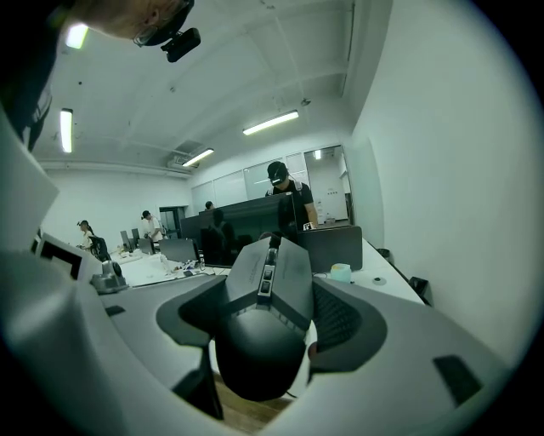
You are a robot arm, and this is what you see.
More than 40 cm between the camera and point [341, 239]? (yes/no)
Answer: yes
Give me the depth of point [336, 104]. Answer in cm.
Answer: approximately 226.2 cm
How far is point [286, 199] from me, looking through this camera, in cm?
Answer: approximately 58.7 cm
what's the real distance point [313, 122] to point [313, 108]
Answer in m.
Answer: approximately 0.381 m
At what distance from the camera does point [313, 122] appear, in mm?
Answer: approximately 2552 mm
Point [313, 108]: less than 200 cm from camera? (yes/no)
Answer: no
